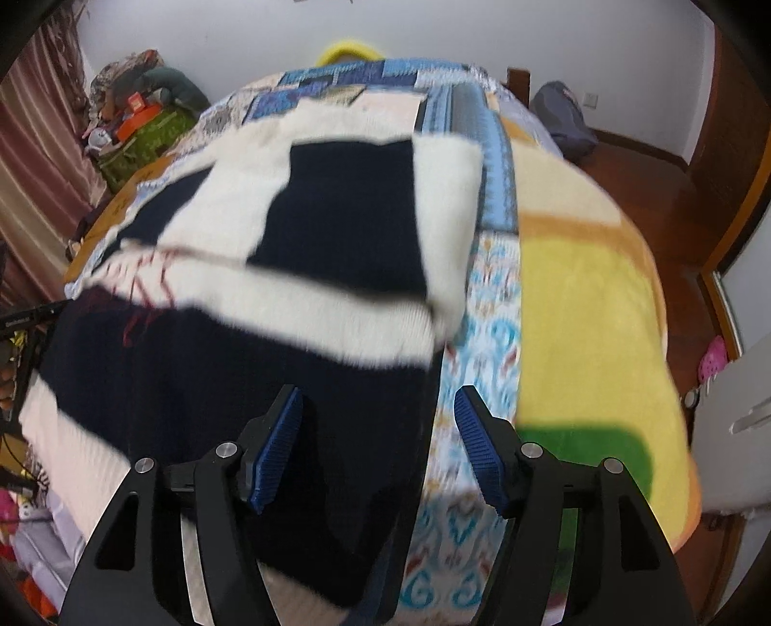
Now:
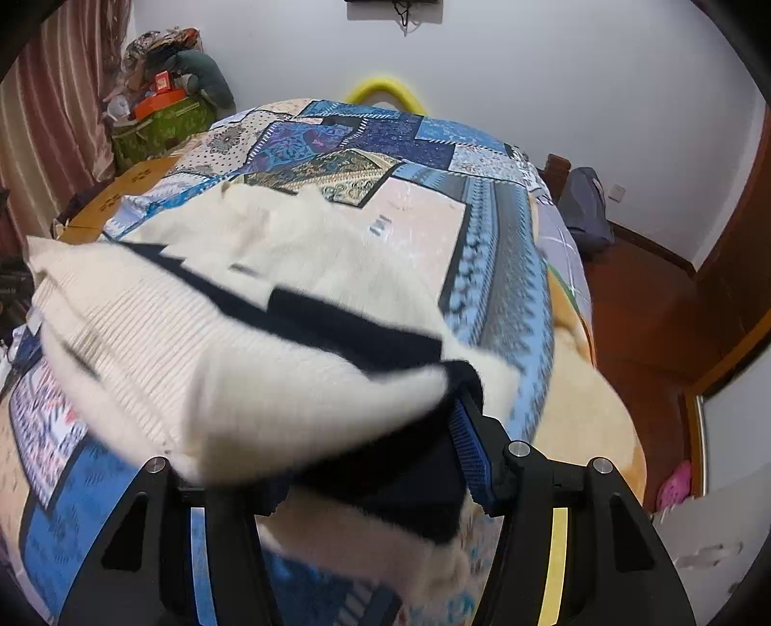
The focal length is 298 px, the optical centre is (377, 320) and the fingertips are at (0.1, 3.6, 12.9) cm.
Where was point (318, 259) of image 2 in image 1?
[321, 129]
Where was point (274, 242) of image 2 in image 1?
[286, 132]
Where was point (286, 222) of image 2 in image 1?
[293, 121]
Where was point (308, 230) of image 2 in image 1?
[310, 119]
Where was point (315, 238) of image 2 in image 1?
[317, 121]
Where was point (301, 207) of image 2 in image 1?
[302, 111]
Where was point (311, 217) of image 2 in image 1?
[311, 113]
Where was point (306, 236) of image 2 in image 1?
[310, 122]
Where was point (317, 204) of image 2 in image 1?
[314, 106]
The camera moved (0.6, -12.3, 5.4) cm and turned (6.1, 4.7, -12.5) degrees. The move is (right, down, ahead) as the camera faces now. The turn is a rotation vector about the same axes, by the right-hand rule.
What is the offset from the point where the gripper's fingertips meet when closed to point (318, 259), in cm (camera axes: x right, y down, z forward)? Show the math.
Match in image 1: (321, 129)
Lens distortion: too large to triangulate
Depth ≈ 20.1 cm
Right of the camera ≈ -4.1 cm
Down from the camera ≈ -4.3 cm
Offset = (right, down, depth) - fingertips = (-4.1, -4.3, 20.1) - (0.1, 3.6, 12.9) = (-4.2, -7.9, 7.2) cm
Between the fingers? no
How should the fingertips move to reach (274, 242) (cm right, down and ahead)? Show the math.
Match in image 1: (286, 132)
Lens distortion: too large to triangulate
Depth ≈ 20.8 cm
Right of the camera ≈ -7.7 cm
Down from the camera ≈ -5.8 cm
Offset = (right, down, depth) - fingertips = (-7.7, -5.8, 20.8) - (0.1, 3.6, 12.9) = (-7.8, -9.4, 7.9) cm
Between the fingers? no
